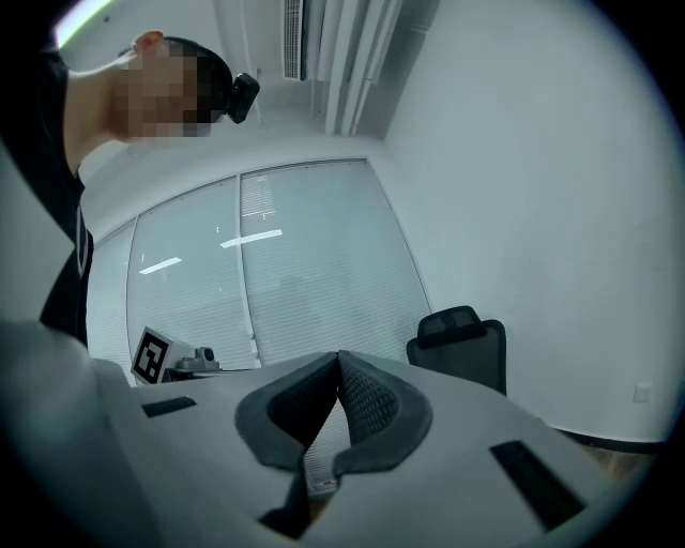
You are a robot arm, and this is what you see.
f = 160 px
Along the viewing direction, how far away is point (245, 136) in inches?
About 47.1 in.
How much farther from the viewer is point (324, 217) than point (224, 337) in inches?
About 12.0 in.
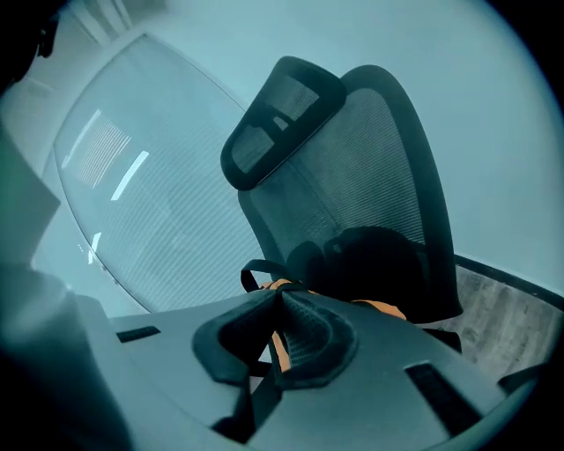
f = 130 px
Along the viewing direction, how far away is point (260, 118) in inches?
About 11.1 in.
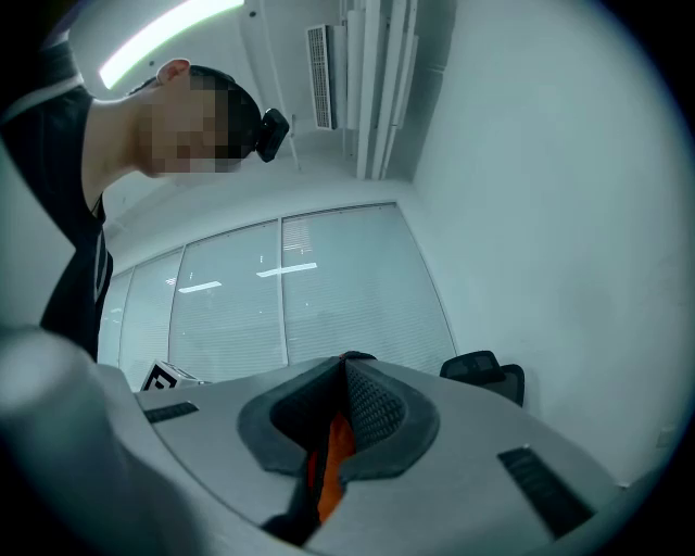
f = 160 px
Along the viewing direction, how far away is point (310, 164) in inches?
About 69.0 in.
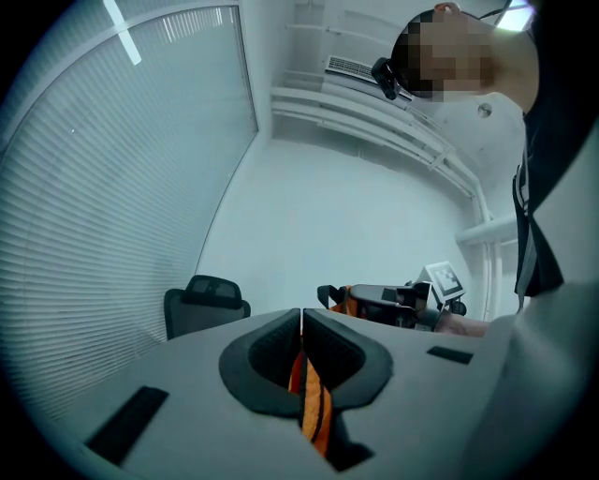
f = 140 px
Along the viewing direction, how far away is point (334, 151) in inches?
About 59.5 in.
